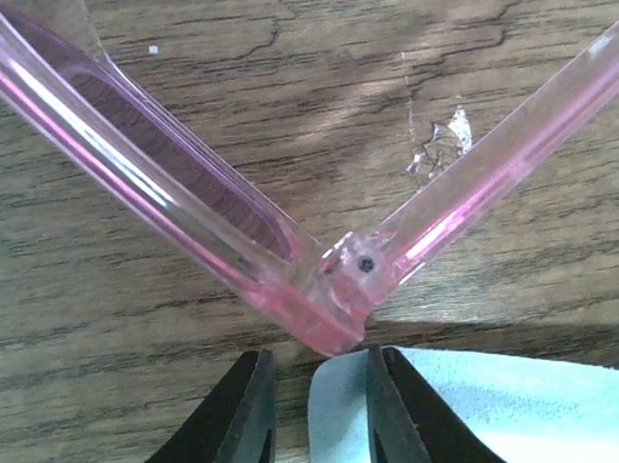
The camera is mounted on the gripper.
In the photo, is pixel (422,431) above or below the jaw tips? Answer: Below.
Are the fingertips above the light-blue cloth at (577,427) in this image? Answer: Yes.
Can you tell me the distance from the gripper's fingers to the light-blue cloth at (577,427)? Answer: About 2.3 inches.
